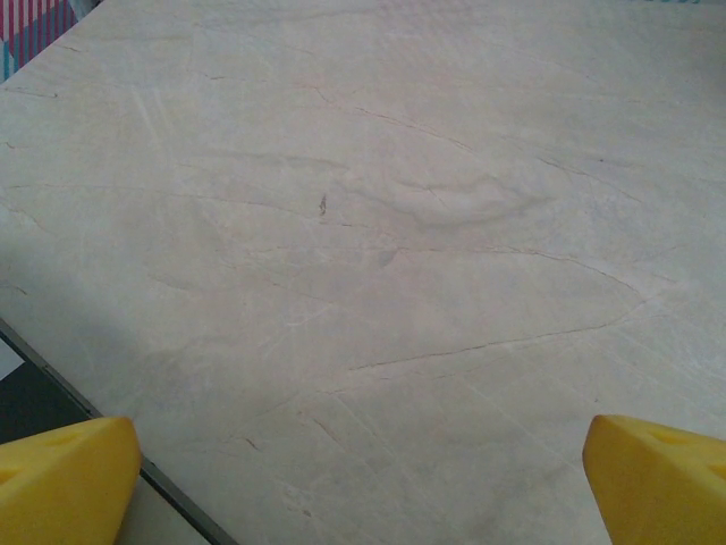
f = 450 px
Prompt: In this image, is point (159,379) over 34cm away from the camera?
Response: Nope.

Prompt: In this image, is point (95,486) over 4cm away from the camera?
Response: Yep.

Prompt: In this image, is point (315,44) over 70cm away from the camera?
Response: Nope.

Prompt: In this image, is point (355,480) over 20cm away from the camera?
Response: Nope.

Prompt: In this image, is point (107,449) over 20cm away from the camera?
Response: Nope.

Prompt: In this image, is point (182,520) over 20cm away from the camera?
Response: Nope.

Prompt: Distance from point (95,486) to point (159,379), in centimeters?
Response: 8

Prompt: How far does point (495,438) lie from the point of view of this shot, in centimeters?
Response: 14

